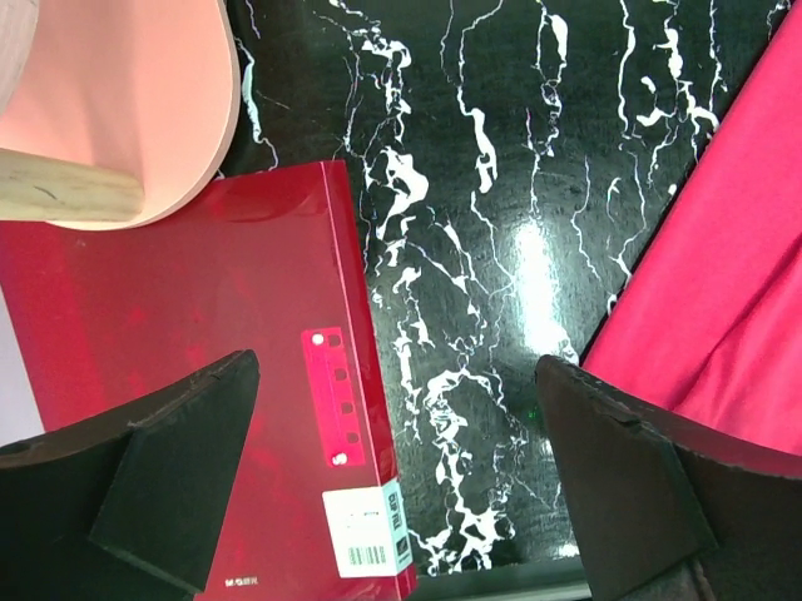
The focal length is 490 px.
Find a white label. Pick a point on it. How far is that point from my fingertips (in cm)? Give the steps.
Where the fingertips would meet: at (396, 368), depth ≈ 14.9 cm
White label: at (366, 518), depth ≈ 34.5 cm
Ahead = object depth − fingertip depth = 34.5 − 14.9 = 19.6 cm
Right of the fingertips ≈ -2.4 cm
Down from the fingertips ≈ 13.2 cm
Total distance = √(ahead² + right² + down²) = √(19.6² + (-2.4)² + 13.2²) = 23.8 cm
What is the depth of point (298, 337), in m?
0.326
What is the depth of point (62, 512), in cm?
6.4
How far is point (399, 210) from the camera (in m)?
0.321
